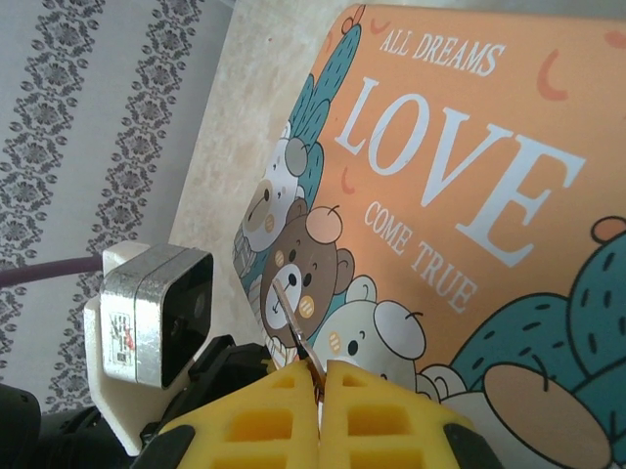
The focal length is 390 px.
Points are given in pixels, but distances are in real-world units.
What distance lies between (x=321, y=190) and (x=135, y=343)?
0.269 feet

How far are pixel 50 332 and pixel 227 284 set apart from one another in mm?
425

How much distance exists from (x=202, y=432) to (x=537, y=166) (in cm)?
7.8

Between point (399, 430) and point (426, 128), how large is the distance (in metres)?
0.07

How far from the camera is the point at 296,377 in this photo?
8.2 cm

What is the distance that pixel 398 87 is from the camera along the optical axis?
0.11m

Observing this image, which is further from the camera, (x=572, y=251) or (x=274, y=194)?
(x=274, y=194)

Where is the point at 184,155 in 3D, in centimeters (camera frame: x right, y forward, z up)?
(-22.5, 66.9, 14.5)

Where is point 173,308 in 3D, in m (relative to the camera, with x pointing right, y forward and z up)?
(-0.048, 0.131, -0.024)

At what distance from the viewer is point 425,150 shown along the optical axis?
99 millimetres

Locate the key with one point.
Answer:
[290, 315]

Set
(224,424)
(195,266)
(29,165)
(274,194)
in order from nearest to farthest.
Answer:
(224,424) → (195,266) → (274,194) → (29,165)

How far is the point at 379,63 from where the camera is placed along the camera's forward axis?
0.409 ft

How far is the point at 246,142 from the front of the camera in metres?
0.42

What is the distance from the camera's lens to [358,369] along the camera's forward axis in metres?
0.09

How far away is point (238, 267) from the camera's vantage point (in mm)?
187

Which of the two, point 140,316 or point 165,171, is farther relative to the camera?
point 165,171

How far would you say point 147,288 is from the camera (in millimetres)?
124
